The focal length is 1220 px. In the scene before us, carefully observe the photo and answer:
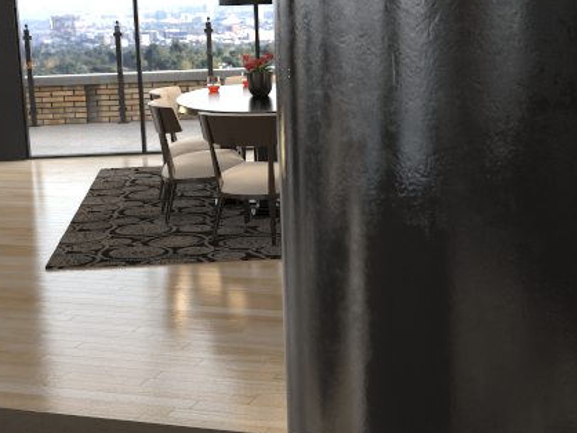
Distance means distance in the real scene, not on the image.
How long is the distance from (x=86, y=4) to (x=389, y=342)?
9392 mm

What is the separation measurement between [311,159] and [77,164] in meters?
8.88

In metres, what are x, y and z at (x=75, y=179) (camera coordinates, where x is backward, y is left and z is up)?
(-10.15, 1.78, 0.30)

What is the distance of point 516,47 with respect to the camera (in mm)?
2262

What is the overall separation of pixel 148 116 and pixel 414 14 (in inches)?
370

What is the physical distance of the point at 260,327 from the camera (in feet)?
18.6

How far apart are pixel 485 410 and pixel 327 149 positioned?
597 millimetres

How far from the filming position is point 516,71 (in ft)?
7.44

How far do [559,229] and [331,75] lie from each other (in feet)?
1.74

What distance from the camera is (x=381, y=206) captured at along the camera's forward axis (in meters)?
2.30

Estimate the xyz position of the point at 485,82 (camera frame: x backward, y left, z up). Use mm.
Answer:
(-2260, -358, 244)

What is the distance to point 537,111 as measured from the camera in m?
2.30

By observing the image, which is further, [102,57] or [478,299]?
[102,57]

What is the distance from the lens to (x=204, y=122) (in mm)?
7363

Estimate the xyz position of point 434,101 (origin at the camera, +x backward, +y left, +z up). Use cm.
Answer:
(-226, -27, 21)

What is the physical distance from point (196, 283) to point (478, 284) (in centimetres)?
430

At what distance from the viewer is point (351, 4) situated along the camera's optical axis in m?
2.25

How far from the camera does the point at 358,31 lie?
2.25 meters

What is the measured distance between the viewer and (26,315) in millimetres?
6009

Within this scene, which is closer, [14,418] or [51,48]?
[14,418]

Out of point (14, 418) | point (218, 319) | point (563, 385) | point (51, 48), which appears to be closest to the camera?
point (14, 418)

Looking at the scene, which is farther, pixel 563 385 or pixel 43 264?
pixel 43 264

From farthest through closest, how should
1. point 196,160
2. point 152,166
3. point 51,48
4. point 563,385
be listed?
point 51,48 → point 152,166 → point 196,160 → point 563,385
